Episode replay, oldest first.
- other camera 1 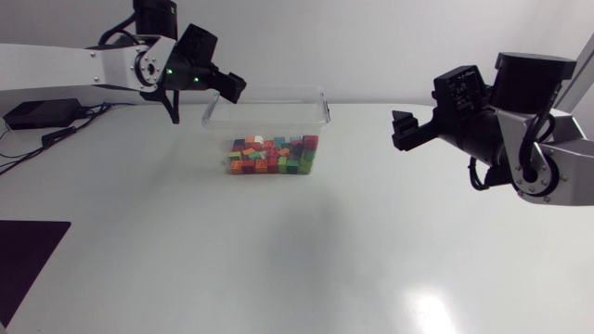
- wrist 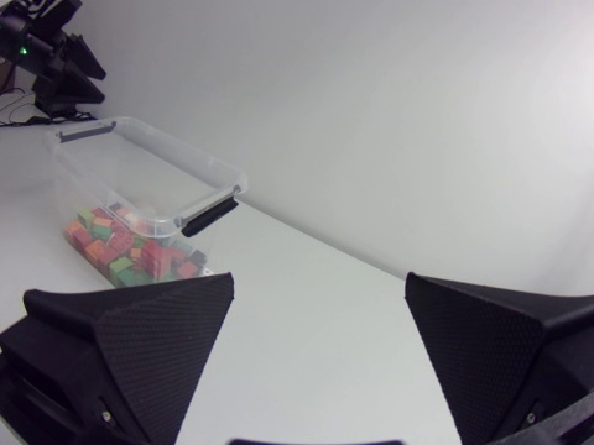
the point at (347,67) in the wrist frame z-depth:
51.5 cm
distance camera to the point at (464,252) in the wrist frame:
57.8 cm
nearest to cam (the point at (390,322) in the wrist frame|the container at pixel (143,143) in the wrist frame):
the container at pixel (143,143) in the wrist frame
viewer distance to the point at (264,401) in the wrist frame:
28.8 cm
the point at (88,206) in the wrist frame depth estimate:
27.5 cm
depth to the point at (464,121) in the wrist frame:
47.8 cm
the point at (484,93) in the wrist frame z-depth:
43.9 cm
